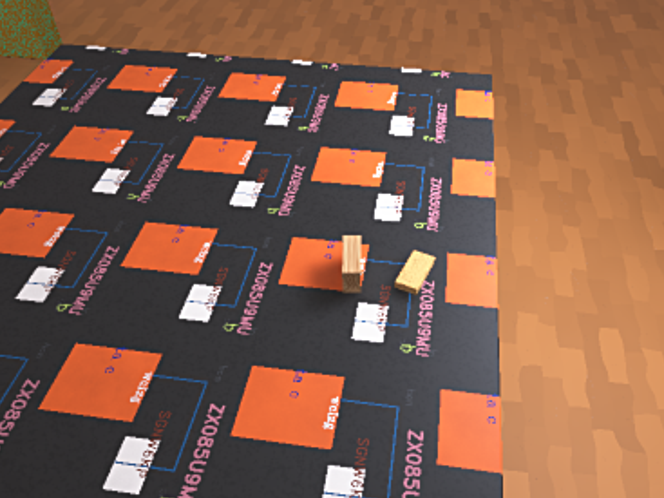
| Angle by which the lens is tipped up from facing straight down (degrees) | 45° |
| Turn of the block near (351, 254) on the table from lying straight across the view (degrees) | 89° |
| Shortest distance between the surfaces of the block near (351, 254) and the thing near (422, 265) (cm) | 4.3 cm |
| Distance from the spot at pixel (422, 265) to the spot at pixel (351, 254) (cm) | 9.5 cm |
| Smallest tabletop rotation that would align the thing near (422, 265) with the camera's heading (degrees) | 29° |
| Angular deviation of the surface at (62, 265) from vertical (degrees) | 90° |
